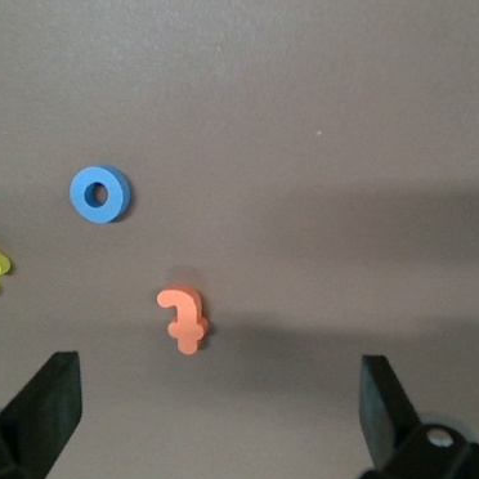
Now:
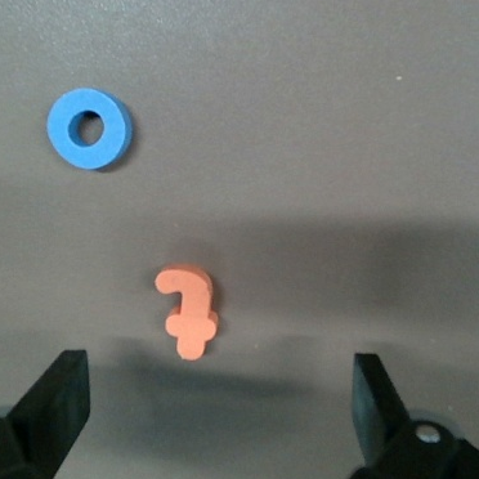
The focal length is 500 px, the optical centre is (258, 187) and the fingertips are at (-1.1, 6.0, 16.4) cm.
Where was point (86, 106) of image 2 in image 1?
[94, 179]
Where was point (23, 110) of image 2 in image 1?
[55, 183]
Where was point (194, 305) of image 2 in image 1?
[186, 315]
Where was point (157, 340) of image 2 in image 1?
[164, 340]
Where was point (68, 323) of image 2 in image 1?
[104, 331]
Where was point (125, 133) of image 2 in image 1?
[123, 196]
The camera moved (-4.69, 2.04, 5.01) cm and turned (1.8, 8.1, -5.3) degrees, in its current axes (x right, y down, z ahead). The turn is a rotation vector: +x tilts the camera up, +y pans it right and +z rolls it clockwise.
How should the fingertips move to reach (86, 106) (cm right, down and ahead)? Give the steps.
In image 1: (94, 179)
Lens distortion: small
Without the rotation = (94, 179) rotated by (-1.8, -8.1, 5.3) degrees = (12, 175)
Shift in x = 12 - 86 = -74 px
Pixels from centre = 12 - 258 = -246 px
Depth = (focal length * move right - pixels from centre * move ahead) / shift = (500 * (-4.69) - (-246) * 5.01) / (-74) = (-2345 - (-1232.46)) / (-74) = -1112.54 / (-74) = 15.0 cm
Right of the camera = (x - centre x) * depth / focal length = (86 - 258) * 15.0 / 500 = -5.2 cm
Down from the camera = (y - centre y) * depth / focal length = (106 - 187) * 15.0 / 500 = -2.4 cm
From the fingertips = (right, down, depth) - fingertips = (-5.2, -2.4, 15.0) - (-1.1, 6.0, 16.4) = (-4.1, -8.4, -1.4) cm
Between the fingers? no
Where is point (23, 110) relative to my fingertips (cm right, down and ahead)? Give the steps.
In image 1: (55, 183)
Lens distortion: small
Without the rotation = (55, 183) rotated by (-1.8, -8.1, 5.3) degrees = (-32, 175)
Shift in y = 175 - 110 = 65 px
Pixels from centre = 175 - 187 = -12 px
Depth = (focal length * move down - pixels from centre * move ahead) / shift = (500 * 2.04 - (-12) * 5.01) / 65 = (1020 - (-60.12)) / 65 = 1080.12 / 65 = 16.6 cm
Right of the camera = (x - centre x) * depth / focal length = (23 - 258) * 16.6 / 500 = -7.8 cm
Down from the camera = (y - centre y) * depth / focal length = (110 - 187) * 16.6 / 500 = -2.6 cm
From the fingertips = (right, down, depth) - fingertips = (-7.8, -2.6, 16.6) - (-1.1, 6.0, 16.4) = (-6.7, -8.6, 0.2) cm
Between the fingers? no
